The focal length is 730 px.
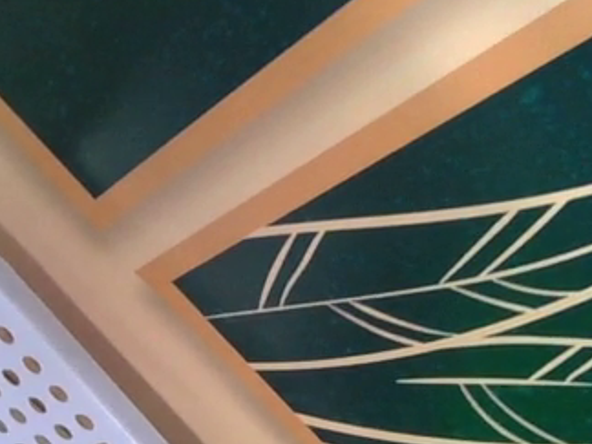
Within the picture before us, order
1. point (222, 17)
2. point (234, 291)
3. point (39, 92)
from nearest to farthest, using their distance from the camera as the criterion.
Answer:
point (222, 17), point (39, 92), point (234, 291)

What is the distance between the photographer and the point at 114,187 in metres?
0.26

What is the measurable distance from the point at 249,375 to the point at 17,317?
0.09m

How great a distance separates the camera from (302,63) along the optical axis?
208 mm

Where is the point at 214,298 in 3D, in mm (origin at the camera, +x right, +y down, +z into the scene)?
(-31, 29, 271)

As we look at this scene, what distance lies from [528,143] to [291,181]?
0.239 ft

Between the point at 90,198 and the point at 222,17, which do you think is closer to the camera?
the point at 222,17

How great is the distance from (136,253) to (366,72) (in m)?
0.12

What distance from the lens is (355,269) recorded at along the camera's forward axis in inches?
9.51

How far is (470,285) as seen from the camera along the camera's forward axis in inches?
9.05

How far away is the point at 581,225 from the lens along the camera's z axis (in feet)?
0.68

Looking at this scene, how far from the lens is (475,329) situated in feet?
0.78

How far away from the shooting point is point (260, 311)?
26.7 cm

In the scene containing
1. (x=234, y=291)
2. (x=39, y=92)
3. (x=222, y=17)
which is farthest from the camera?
(x=234, y=291)

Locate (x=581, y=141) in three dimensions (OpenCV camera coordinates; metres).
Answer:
(0.076, -0.021, 0.193)

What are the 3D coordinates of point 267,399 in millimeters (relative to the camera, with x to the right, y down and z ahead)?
(-12, 73, 293)

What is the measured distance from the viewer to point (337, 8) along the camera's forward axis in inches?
7.72

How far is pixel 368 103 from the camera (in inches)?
8.19

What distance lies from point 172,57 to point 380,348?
12.2cm

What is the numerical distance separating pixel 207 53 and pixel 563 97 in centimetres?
10.0

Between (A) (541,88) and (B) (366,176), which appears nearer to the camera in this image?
(A) (541,88)

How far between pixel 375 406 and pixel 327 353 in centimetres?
3.0

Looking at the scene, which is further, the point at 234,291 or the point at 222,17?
the point at 234,291
